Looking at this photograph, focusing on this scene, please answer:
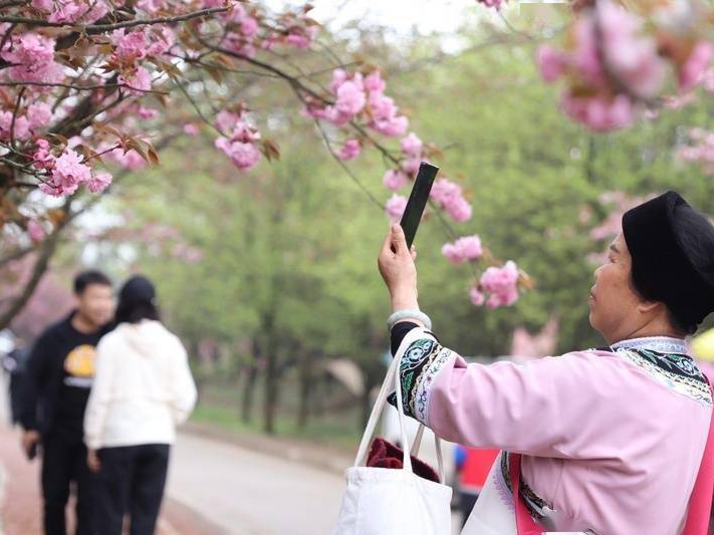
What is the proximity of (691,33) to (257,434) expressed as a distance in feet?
83.6

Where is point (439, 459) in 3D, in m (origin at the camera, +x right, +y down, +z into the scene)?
(0.19, 0.45, 2.57)

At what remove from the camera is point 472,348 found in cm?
2377

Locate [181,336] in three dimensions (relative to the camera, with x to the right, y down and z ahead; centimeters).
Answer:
(-608, 240, 3769)

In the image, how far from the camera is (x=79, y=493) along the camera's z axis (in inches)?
262

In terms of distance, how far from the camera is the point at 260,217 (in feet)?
82.0

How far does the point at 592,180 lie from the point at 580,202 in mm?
421

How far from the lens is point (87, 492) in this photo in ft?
21.3

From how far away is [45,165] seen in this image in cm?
300

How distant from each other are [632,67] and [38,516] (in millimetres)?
9106

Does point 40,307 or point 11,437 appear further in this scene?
point 40,307

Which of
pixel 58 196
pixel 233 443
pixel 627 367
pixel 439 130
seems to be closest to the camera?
pixel 627 367

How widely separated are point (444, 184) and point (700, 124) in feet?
37.3

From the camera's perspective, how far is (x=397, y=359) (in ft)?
7.91

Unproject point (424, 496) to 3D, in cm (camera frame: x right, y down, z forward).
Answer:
(14, 49, 233)

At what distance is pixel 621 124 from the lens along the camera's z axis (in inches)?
50.2

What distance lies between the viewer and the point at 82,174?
9.69 feet

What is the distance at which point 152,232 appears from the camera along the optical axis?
18831mm

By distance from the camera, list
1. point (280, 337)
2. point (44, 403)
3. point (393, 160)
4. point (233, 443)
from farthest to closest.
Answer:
point (280, 337) > point (233, 443) > point (44, 403) > point (393, 160)

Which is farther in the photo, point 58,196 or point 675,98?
point 58,196

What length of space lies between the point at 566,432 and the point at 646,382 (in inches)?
8.8

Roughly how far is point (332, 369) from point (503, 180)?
832 inches
